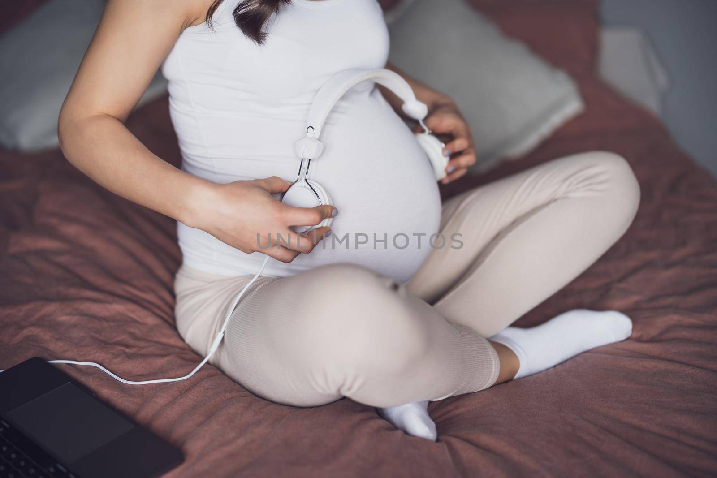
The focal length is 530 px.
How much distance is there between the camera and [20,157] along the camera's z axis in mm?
1424

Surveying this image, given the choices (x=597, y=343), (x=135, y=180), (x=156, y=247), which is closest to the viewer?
(x=135, y=180)

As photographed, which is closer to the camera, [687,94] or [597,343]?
[597,343]

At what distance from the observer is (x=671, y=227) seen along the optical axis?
1140 mm

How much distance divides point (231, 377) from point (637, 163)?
1.17 m

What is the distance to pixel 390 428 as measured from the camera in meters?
0.69

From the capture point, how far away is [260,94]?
756 millimetres

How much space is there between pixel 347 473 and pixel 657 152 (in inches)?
50.7

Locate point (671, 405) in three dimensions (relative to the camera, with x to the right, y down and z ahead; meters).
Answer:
(0.42, 0.23, 0.72)

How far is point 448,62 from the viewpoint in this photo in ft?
5.06

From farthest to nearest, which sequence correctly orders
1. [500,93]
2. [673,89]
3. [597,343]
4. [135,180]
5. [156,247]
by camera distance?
[673,89] → [500,93] → [156,247] → [597,343] → [135,180]

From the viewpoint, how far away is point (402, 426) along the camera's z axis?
2.33ft

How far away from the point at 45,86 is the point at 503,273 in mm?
1364

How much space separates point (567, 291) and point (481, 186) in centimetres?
26

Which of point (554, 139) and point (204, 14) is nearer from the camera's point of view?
point (204, 14)

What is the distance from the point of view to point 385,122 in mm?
838

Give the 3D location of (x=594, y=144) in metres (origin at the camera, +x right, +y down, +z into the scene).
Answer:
(0.66, -0.26, 1.49)

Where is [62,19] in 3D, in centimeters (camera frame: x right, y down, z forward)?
(-88, -65, 158)

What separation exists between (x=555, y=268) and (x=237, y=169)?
539 mm

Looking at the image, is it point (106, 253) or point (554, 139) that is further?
point (554, 139)

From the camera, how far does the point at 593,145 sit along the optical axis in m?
1.49

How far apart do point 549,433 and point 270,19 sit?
0.67 metres

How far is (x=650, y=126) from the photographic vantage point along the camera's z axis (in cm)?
158
